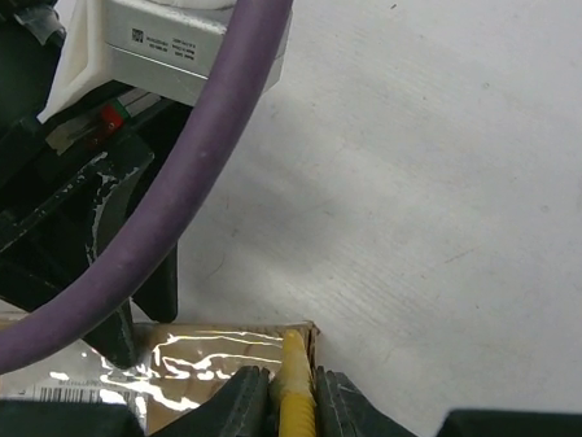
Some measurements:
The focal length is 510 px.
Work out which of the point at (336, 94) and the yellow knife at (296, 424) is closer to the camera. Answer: yellow knife at (296, 424)
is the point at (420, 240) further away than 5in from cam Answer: Yes
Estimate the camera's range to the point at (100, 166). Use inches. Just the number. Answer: 6.6
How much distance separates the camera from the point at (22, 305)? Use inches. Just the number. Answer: 7.7
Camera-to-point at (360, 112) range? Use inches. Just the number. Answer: 12.4
